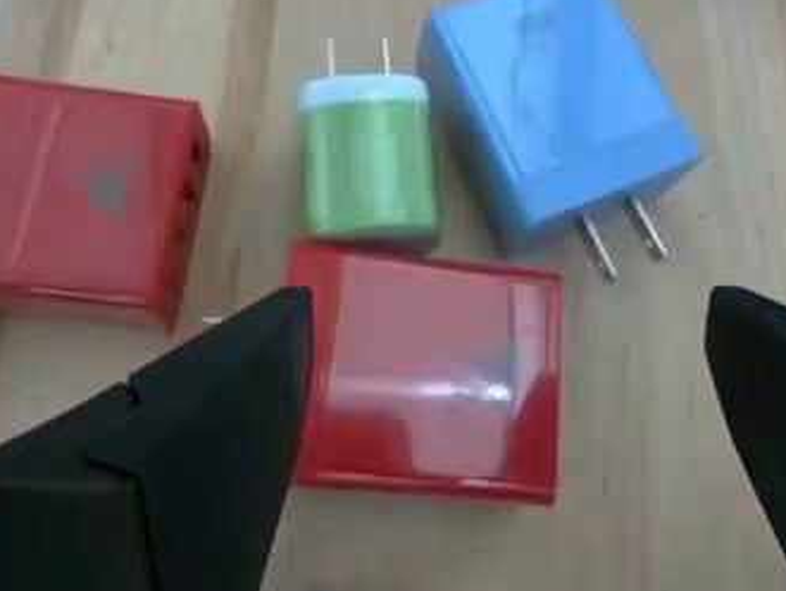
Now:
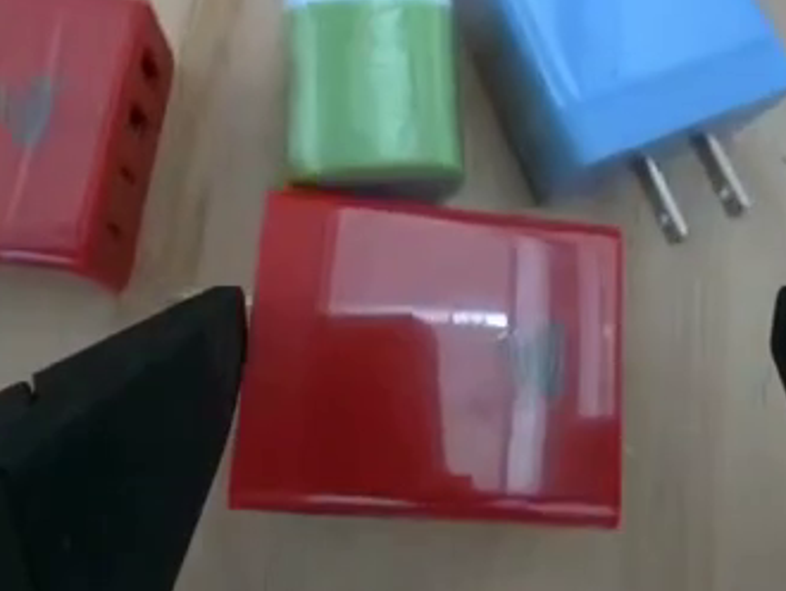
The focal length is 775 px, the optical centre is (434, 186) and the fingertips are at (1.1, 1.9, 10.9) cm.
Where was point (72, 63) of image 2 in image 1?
[140, 152]
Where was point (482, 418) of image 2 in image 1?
[455, 417]
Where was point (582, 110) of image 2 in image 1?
[532, 181]
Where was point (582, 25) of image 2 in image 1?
[532, 116]
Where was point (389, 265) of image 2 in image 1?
[385, 303]
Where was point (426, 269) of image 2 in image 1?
[415, 306]
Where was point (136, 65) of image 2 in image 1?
[188, 153]
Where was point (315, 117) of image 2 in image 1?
[326, 191]
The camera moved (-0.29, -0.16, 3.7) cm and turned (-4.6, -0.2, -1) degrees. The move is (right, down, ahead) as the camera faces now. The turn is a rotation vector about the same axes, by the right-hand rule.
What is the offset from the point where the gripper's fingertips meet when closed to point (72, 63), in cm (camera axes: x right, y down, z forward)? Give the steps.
Match in image 1: (140, 152)
Lens distortion: small
Corrected for the turn = (140, 152) rotated by (4.6, 0.2, 1) degrees = (142, 84)
Disparity in x = 142 - 72 = 70 px
Pixels from centre = 142 - 434 = -292 px
Depth = (focal length · move right - pixels from centre · move ahead) / disparity = (775 · (-0.29) - (-292) · 3.7) / 70 = (-224.75 - (-1080.4)) / 70 = 855.65 / 70 = 12.2 cm
Right of the camera = (x - centre x) · depth / focal length = (72 - 434) · 12.2 / 775 = -5.7 cm
Down from the camera = (y - centre y) · depth / focal length = (63 - 186) · 12.2 / 775 = -1.9 cm
From the fingertips = (right, down, depth) - fingertips = (-5.7, -1.9, 12.2) - (1.1, 1.9, 10.9) = (-6.8, -3.8, 1.3) cm
Between the fingers? no
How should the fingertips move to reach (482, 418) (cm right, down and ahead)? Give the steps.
Match in image 1: (455, 417)
Lens distortion: small
Corrected for the turn = (455, 417) rotated by (4.6, 0.2, 1) degrees = (454, 351)
Disparity in y = 351 - 418 = -67 px
Pixels from centre = 351 - 186 = 165 px
Depth = (focal length · move down - pixels from centre · move ahead) / disparity = (775 · (-0.16) - 165 · 3.7) / (-67) = (-124 - 610.5) / (-67) = -734.5 / (-67) = 11.0 cm
Right of the camera = (x - centre x) · depth / focal length = (482 - 434) · 11.0 / 775 = 0.7 cm
Down from the camera = (y - centre y) · depth / focal length = (418 - 186) · 11.0 / 775 = 3.3 cm
From the fingertips = (right, down, depth) - fingertips = (0.7, 3.3, 11.0) - (1.1, 1.9, 10.9) = (-0.4, 1.4, 0.1) cm
Between the fingers? maybe
